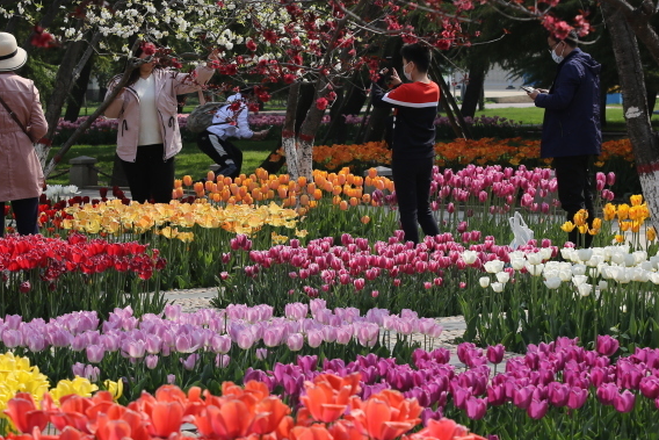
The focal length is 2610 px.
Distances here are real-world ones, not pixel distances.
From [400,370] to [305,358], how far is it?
387 millimetres

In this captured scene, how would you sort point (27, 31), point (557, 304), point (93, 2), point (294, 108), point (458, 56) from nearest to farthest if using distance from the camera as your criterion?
1. point (93, 2)
2. point (557, 304)
3. point (294, 108)
4. point (27, 31)
5. point (458, 56)

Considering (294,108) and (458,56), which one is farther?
(458,56)

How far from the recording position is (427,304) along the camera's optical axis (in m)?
16.7

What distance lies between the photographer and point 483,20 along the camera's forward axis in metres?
41.5

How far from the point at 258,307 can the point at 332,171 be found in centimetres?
2866

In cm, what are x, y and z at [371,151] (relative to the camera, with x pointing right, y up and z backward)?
(68, 111, -4231)

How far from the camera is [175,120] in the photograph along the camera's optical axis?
77.9 ft

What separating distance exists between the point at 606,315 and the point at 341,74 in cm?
1219

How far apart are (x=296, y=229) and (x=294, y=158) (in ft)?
33.6

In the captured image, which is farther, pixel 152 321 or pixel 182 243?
pixel 182 243

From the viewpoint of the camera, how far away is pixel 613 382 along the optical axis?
10823 mm

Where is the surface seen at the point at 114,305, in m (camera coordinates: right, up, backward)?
(-1.34, -0.54, -16.24)

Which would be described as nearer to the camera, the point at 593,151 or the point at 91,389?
the point at 91,389

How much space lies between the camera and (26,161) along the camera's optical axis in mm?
18488

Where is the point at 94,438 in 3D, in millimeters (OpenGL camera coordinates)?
(-541, -502, -5992)

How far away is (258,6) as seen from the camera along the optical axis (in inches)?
1143

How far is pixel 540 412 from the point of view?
9707 millimetres

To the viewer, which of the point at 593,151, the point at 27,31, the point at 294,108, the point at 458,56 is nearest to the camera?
the point at 593,151

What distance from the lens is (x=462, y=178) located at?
1023 inches

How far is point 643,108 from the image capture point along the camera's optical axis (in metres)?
15.0

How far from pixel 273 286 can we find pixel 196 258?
3.35 m

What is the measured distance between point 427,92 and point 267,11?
7536 millimetres
